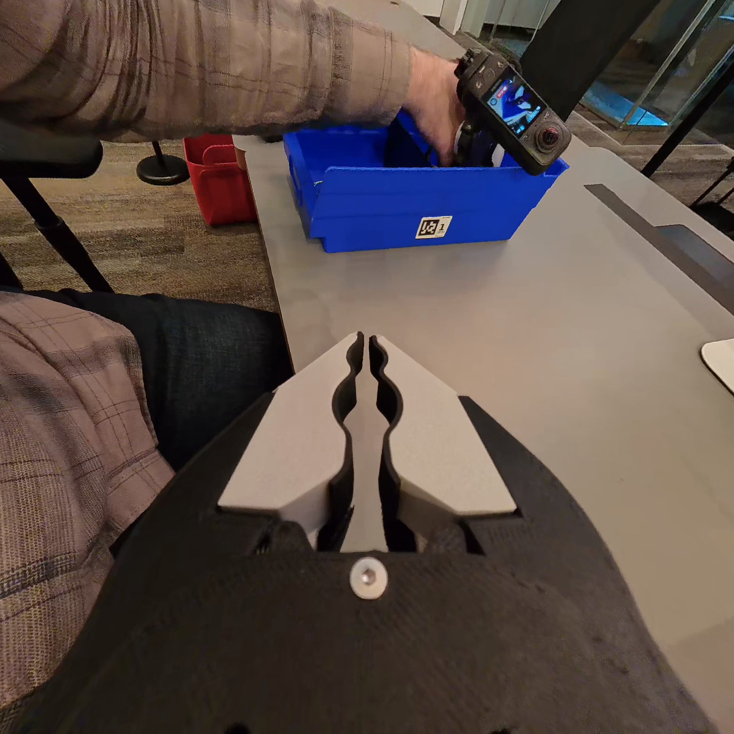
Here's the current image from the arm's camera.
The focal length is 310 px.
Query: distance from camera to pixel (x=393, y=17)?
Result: 107.3 centimetres
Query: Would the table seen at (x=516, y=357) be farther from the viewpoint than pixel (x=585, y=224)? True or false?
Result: false
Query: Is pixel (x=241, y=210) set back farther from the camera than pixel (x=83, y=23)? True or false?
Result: true
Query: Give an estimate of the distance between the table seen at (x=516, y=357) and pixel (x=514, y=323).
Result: 4.9 centimetres
